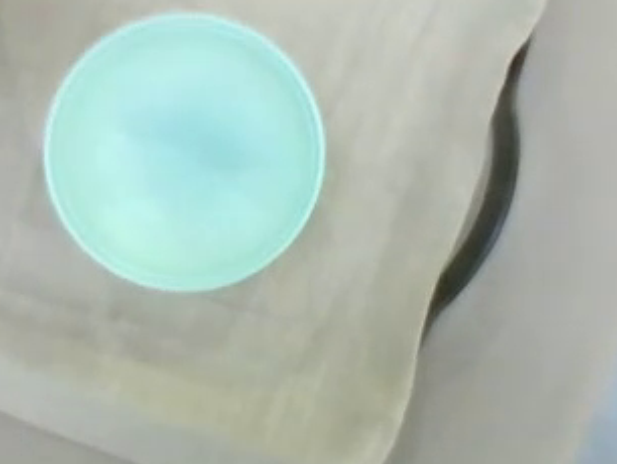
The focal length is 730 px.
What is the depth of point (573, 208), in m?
0.353
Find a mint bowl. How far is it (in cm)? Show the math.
Pixel: (186, 150)
Opposite edges: (43, 152), (323, 152)
Size in the image = 323 - 43 = 280 px
Actual size ~ 11.3 cm
Depth = focal length * actual size / size in the image = 730 * 11.3 / 280 = 29.5 cm
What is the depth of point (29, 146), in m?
0.336
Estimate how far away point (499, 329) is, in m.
0.364
